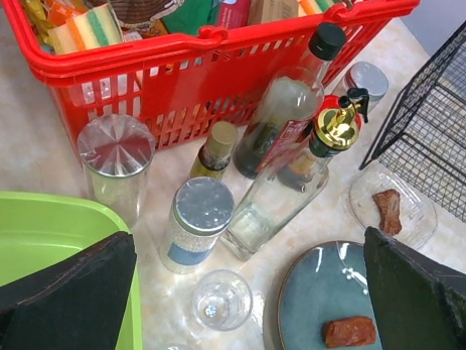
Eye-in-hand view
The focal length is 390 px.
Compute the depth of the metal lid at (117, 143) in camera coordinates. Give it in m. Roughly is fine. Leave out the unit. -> 0.36
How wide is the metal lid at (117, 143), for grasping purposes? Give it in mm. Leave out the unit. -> 68
